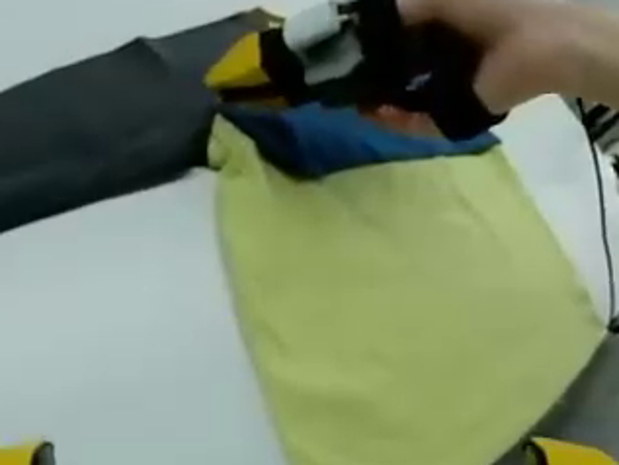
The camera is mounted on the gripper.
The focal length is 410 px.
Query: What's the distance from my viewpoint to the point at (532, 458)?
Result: 87 millimeters
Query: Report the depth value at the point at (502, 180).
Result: 409 millimeters
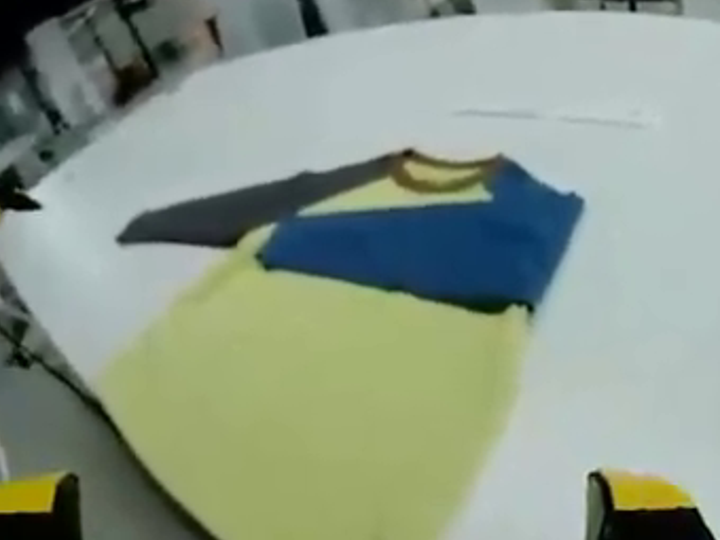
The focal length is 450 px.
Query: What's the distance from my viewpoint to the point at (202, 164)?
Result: 795 millimeters
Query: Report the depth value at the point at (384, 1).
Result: 2816 millimeters
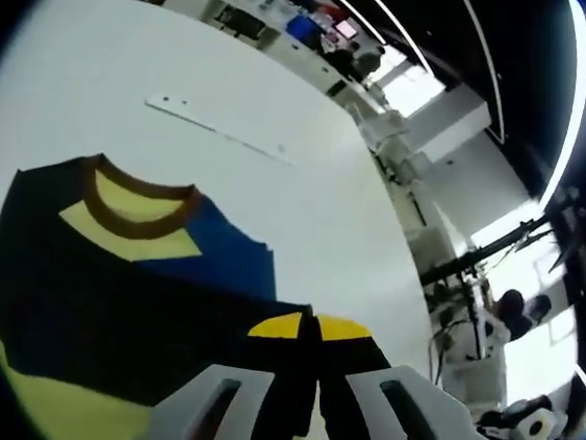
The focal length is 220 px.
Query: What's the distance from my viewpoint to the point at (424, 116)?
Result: 3327 millimeters
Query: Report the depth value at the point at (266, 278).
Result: 243 millimeters
